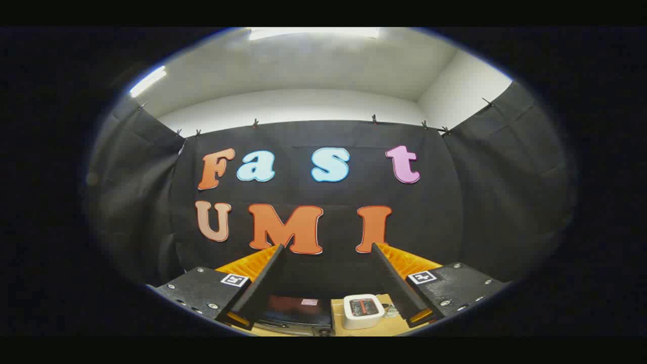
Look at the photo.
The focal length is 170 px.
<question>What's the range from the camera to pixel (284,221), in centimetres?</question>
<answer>73.1 cm.</answer>
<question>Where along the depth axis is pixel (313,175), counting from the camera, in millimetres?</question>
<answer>786 mm.</answer>
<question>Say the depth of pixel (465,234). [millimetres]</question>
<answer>680 mm.</answer>
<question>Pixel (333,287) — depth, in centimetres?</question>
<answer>66.6 cm.</answer>
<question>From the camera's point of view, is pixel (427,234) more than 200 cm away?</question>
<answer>No.</answer>
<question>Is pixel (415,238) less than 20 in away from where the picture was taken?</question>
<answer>No.</answer>
